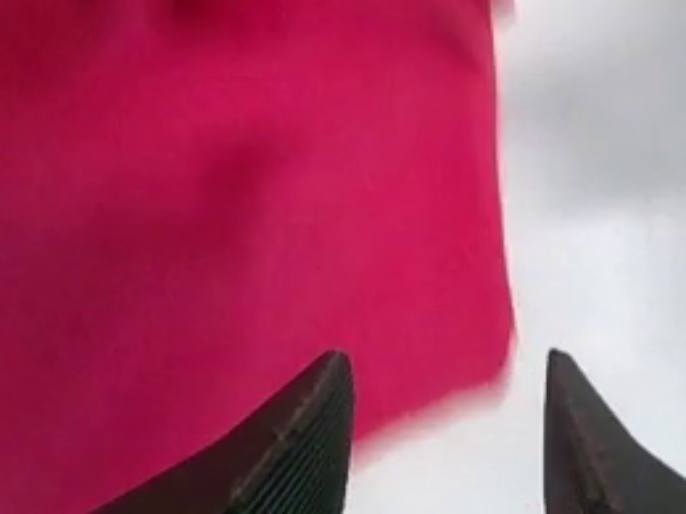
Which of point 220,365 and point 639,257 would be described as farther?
point 639,257

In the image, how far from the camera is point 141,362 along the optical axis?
0.29 m

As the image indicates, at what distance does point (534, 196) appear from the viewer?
410mm

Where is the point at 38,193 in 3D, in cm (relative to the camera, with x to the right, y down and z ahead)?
(-7.4, -1.6, 26.7)

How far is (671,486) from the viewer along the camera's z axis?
9.4 centimetres

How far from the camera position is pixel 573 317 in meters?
0.43

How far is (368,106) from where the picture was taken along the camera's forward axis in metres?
0.32

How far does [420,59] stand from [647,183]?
174mm

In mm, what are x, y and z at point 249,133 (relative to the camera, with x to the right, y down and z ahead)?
(-25, -35, 298)

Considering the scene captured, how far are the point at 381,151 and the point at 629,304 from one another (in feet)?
0.60

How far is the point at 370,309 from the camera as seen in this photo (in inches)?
13.21

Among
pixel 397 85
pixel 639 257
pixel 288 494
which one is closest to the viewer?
pixel 288 494

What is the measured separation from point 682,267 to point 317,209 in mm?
245

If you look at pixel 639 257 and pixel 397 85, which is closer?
pixel 397 85

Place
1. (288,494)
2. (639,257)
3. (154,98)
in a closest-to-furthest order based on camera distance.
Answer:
(288,494) < (154,98) < (639,257)

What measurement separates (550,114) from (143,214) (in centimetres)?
19.4

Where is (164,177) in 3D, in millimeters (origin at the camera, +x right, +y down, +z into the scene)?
(-46, -21, 285)

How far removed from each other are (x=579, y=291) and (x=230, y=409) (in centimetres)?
19.0

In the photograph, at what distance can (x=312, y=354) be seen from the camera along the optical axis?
0.32 m

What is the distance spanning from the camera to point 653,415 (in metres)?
0.48

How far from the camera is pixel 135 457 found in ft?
0.94

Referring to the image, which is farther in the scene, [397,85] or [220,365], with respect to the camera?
[397,85]

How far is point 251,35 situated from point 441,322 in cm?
12.1
